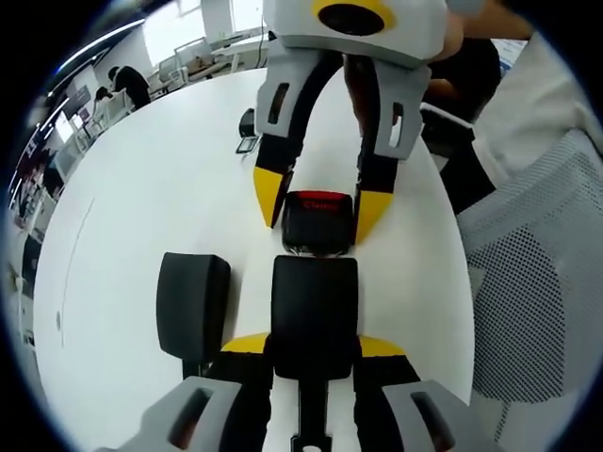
Can you tell how far the spot at pixel 232,96 is from the camera? Tell me briefly.
Roughly 25.9 centimetres from the viewpoint.
Can you tell how far the spot at pixel 199,282 is from the camera? Tell me briefly.
Roughly 10.8 centimetres from the viewpoint.
Can you tell how far the spot at pixel 382,205 is from the camera? Tell me briefly.
Roughly 12.1 centimetres from the viewpoint.
Can you tell how far the spot at pixel 355,144 is from the camera? Tell me briefly.
Roughly 19.4 centimetres from the viewpoint.
Can you tell how far the spot at pixel 478,256 is from the camera? Tell me briefly.
Roughly 13.7 centimetres from the viewpoint.
Can you tell how far the spot at pixel 355,266 is from the camera? Tell me briefly.
Roughly 11.0 centimetres from the viewpoint.
How far does the spot at pixel 423,266 lie from the point of view of this shot? Tell me briefly.
Maybe 13.7 centimetres.
Tell me the distance between the spot at pixel 232,96 and the spot at pixel 423,266. Tell me briefly.
Estimated: 37.0 centimetres.
